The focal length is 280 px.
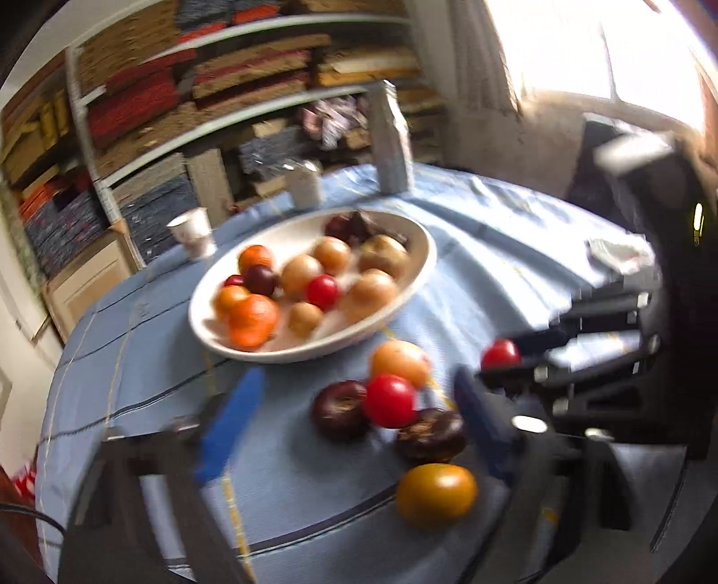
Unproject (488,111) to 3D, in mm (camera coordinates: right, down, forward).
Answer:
(731, -1004, 1127)

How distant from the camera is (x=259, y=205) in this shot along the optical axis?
569 millimetres

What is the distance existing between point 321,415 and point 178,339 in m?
0.22

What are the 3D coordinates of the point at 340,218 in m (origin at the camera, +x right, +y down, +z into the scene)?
(-0.017, -0.091, 0.317)

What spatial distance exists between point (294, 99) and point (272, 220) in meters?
0.98

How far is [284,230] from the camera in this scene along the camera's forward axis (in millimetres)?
364

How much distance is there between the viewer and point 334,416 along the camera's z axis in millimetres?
149

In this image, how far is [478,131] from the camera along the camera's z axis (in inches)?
50.28

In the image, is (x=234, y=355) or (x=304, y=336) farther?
(x=304, y=336)

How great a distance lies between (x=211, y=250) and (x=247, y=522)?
0.45 m

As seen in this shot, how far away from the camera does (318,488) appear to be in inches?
5.15

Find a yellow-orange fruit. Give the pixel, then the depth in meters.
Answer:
(436, 495), 0.093 meters

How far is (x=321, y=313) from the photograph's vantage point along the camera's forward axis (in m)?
0.23

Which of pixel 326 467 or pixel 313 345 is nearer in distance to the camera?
pixel 326 467

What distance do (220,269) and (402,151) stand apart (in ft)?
1.16

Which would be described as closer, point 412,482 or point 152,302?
point 412,482

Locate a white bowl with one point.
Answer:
[422,265]

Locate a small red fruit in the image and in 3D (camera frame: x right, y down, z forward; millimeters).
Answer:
(500, 354), at (88, 35, 148)

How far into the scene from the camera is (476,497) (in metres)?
0.11

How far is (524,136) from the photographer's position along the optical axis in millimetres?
1059

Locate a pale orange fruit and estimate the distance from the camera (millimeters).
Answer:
[400, 363], 162 millimeters
